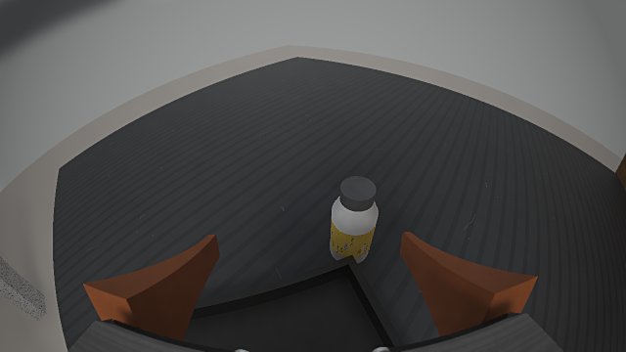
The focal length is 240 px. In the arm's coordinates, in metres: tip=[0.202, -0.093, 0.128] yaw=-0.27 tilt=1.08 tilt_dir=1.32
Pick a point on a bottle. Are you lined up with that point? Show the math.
Bottle: pixel (353, 219)
Going straight down, the gripper lands at: (314, 306)
Gap right in the picture ~ 0.036 m
Gap up in the picture ~ 0.049 m
Picture right, in the arm's axes = (cos(yaw), sin(yaw)) = (cos(-0.27), sin(-0.27)) = (0.964, -0.267)
Picture up, in the arm's axes = (-sin(yaw), cos(yaw)) = (0.267, 0.964)
Move = gap right * picture right + gap up * picture up = 0.036 * (0.964, -0.267) + 0.049 * (0.267, 0.964) = (0.048, 0.038) m
New position = tip + move = (0.202, -0.093) + (0.048, 0.038) = (0.250, -0.055) m
Distance to move = sqrt(0.048**2 + 0.038**2) = 0.061 m
Lined up (within 0.02 m)? 0.061 >= 0.02, so no
